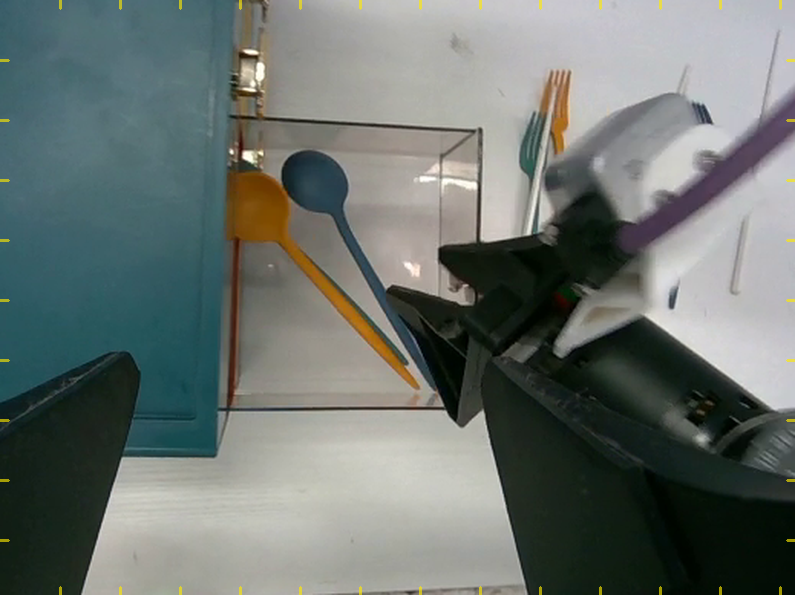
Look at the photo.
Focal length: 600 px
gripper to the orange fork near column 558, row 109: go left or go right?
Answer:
right
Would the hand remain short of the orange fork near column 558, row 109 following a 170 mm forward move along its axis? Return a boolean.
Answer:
true
